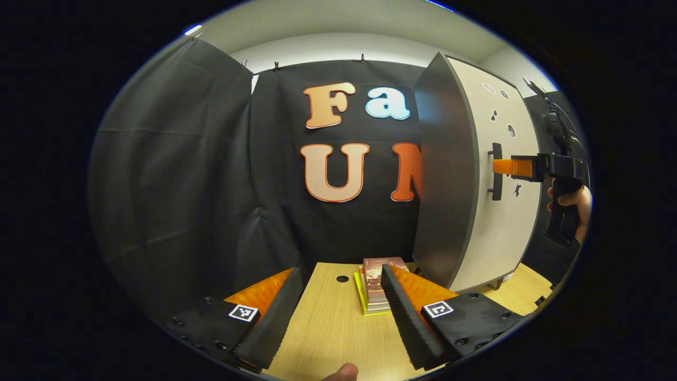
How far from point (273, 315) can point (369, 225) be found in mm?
764

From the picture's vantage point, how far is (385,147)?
0.76 metres

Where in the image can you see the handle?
[497,188]

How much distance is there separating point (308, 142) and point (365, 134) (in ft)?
0.92

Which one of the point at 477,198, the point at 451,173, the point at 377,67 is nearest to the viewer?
the point at 477,198

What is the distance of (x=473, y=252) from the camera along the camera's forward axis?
30.5cm

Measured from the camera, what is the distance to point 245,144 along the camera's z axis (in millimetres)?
709

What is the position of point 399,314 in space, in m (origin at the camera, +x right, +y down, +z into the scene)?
(0.037, 0.088, 0.078)

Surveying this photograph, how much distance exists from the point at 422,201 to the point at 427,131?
30.6cm

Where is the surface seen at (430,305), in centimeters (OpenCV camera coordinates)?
(4.9, 7.1, 6.5)

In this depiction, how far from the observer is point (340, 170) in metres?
0.79

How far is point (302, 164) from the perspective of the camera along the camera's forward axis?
2.648ft

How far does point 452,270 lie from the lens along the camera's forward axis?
32.9cm

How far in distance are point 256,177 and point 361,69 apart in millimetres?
898

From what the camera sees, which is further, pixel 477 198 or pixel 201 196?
pixel 201 196

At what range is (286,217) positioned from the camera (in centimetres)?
85.9

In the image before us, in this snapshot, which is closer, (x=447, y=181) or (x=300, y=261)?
(x=447, y=181)

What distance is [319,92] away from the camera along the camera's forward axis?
2.484ft

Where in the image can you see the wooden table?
[328,327]
